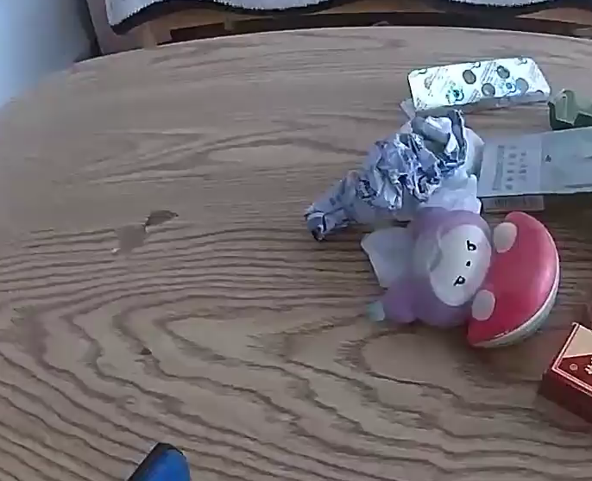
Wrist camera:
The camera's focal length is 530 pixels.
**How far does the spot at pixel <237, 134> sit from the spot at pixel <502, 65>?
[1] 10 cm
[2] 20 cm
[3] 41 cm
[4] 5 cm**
2

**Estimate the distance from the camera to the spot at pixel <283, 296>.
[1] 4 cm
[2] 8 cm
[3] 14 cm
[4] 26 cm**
4

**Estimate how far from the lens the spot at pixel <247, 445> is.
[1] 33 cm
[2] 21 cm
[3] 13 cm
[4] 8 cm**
2

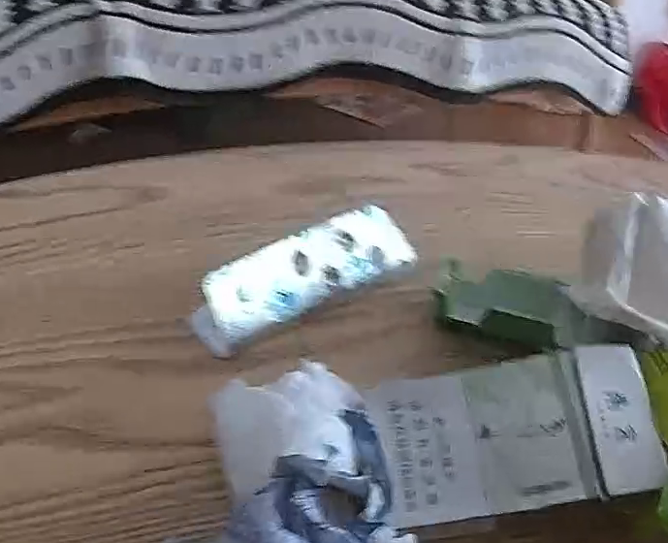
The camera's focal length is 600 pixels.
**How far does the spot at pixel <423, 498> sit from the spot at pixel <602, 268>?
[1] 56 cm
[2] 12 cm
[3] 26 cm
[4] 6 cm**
2

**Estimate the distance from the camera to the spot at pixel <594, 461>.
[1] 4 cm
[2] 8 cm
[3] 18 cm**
3

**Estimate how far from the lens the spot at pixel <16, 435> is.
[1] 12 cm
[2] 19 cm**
2

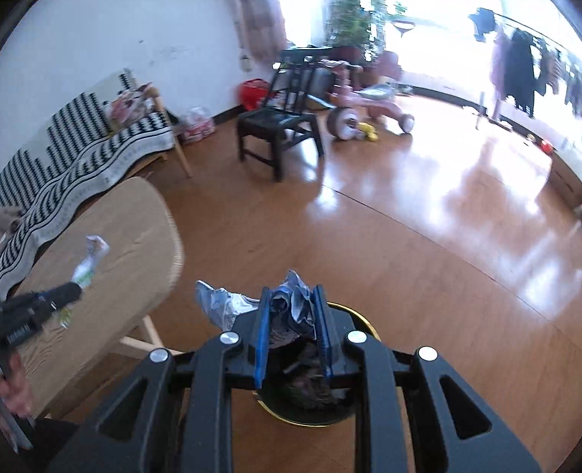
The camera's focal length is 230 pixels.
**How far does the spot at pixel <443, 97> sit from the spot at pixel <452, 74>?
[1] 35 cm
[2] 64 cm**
1

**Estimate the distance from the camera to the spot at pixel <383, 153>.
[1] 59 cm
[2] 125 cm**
2

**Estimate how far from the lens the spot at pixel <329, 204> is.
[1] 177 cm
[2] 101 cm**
2

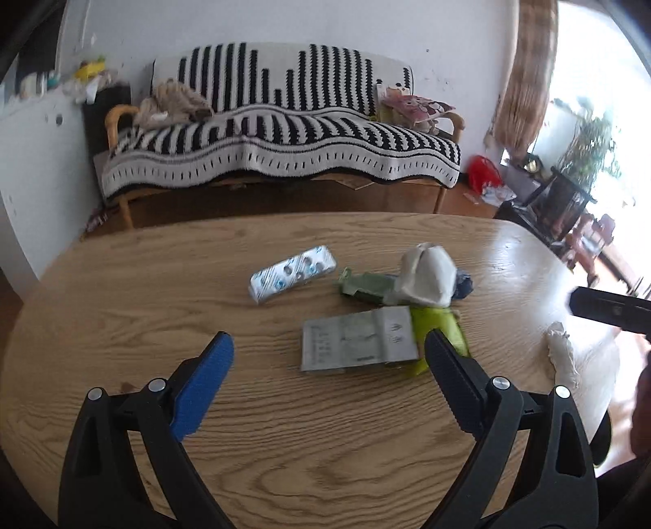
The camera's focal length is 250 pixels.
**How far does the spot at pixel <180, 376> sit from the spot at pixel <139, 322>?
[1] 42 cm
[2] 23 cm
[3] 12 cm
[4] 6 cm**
2

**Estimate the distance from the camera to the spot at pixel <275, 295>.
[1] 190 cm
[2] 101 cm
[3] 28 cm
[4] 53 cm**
3

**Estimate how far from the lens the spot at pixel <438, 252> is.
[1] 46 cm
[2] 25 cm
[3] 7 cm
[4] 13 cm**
2

